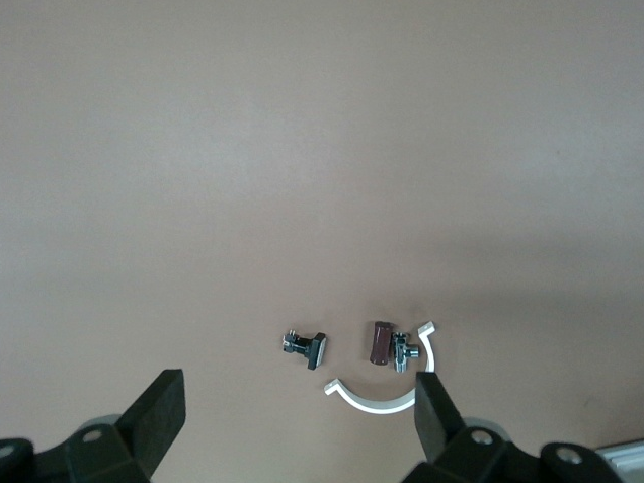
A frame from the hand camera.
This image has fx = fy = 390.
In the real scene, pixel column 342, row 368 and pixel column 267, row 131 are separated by 15.3 in, point to point.
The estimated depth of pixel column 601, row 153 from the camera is 21.5 in.
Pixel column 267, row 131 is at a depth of 23.2 in.
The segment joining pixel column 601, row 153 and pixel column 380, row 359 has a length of 17.1 in.
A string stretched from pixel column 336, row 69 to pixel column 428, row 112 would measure 5.8 in.
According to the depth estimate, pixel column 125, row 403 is 26.6 in from the camera.
